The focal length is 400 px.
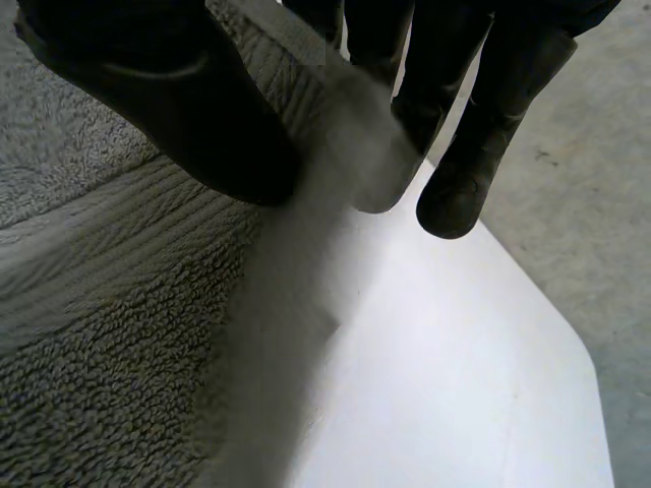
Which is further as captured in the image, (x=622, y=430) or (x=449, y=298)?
(x=622, y=430)

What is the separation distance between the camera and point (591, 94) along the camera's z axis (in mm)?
437

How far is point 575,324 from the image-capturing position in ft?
1.70

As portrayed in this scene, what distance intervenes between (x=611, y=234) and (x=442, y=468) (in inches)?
15.78

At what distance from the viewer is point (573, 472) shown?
30.0 cm

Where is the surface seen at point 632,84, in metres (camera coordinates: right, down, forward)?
(0.327, -0.164, 0.419)

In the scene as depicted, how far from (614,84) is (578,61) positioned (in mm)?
45

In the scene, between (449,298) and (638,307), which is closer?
(449,298)

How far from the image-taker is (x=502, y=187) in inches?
20.07

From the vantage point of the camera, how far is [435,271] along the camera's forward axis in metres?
0.34

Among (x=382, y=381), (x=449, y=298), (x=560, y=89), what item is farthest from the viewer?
(x=560, y=89)

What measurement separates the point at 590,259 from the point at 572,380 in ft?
0.53

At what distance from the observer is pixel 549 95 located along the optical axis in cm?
45.5

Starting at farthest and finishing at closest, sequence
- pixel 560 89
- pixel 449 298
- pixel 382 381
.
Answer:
1. pixel 560 89
2. pixel 449 298
3. pixel 382 381

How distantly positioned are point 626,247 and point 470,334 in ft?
0.95

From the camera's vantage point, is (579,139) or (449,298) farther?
(579,139)

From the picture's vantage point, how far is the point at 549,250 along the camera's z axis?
50.6 cm

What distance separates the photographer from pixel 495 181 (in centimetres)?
51.1

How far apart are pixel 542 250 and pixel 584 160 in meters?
0.12

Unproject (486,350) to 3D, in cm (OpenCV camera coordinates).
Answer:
(13.1, 8.7, 31.7)

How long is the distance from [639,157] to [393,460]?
0.44 meters

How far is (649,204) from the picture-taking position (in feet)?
1.45

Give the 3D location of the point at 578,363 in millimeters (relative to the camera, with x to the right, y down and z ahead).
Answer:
(291, 139, 450)
